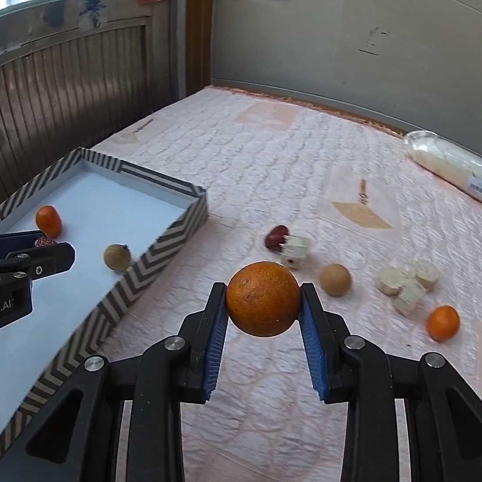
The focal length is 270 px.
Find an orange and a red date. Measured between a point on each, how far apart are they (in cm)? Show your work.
Orange: at (263, 298), depth: about 10.1 cm
Red date: at (276, 238), depth: about 24.6 cm
Difference in the image plane: about 2.1 cm
Depth difference = 24.6 - 10.1 = 14.5 cm
Straight-line distance = sqrt(difference in the image plane^2 + depth difference^2) = sqrt(2.1^2 + 14.5^2) = 14.7 cm
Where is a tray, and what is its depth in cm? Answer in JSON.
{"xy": [151, 263], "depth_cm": 20.3}
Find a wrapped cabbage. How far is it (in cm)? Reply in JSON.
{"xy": [476, 179], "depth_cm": 33.6}
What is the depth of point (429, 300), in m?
0.22
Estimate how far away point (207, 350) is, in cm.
7.6
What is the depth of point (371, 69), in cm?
57.8
